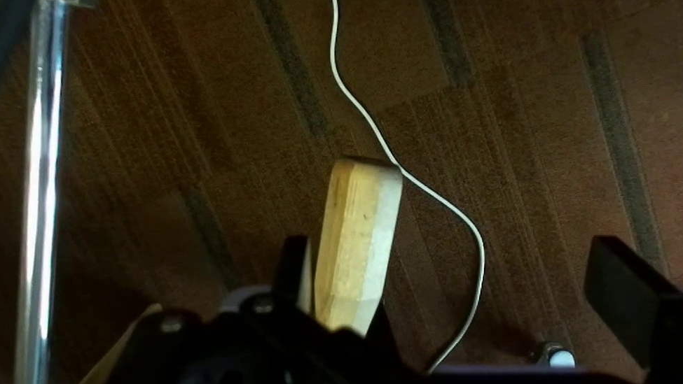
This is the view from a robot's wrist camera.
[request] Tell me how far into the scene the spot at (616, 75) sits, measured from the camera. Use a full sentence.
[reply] The range from the camera to the spot at (616, 75) is 1.12 metres.
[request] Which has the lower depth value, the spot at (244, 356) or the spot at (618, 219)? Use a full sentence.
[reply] Comparing the spot at (244, 356) and the spot at (618, 219), the smaller distance from the camera belongs to the spot at (244, 356).
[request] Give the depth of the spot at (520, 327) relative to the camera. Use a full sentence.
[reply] The z-distance from the camera to the spot at (520, 327) is 1.23 metres.
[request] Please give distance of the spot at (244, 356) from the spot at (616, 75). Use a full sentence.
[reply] A string stretched from the spot at (244, 356) to the spot at (616, 75) would measure 1.22 metres.
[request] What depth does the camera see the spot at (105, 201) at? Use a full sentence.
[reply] The spot at (105, 201) lies at roughly 1.09 metres from the camera.
